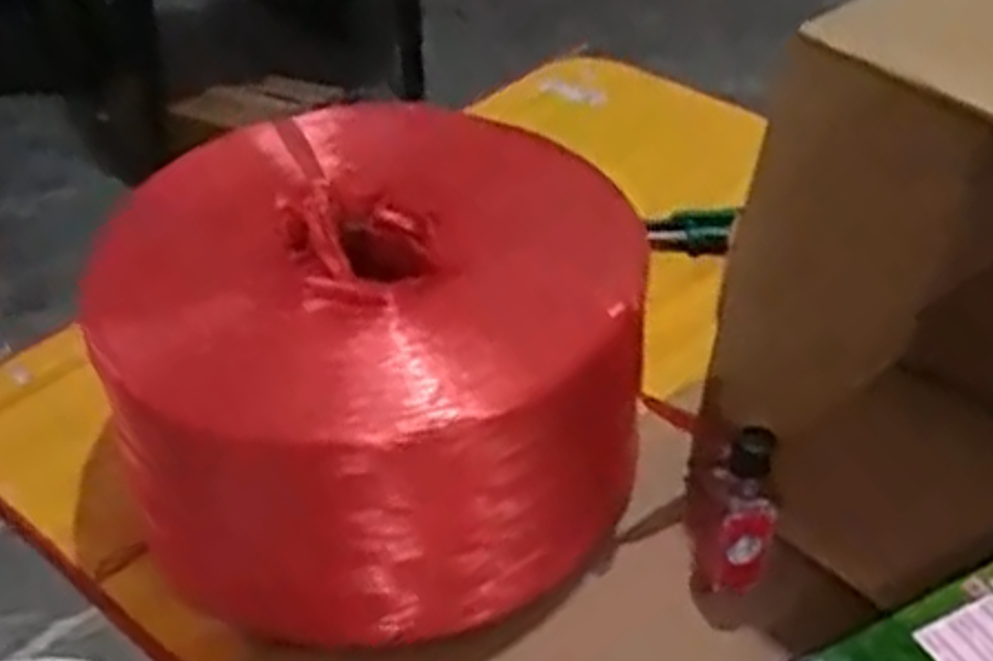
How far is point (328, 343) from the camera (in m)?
0.572
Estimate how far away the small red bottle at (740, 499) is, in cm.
56.6
